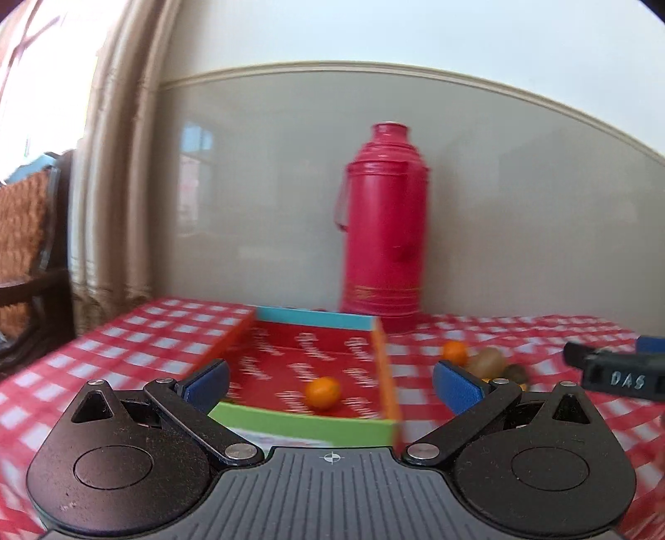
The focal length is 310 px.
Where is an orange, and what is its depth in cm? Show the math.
Position in the image: (324, 391)
Endpoints: (304, 393), (341, 393)
Size in the image = 341 - 304 = 37 px
Physical size ≈ 3.4 cm
Depth = focal length × physical size / size in the image = 310 × 3.4 / 37 = 28.5 cm
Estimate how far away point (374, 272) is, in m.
0.49
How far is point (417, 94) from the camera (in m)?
0.56
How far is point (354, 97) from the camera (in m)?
0.57
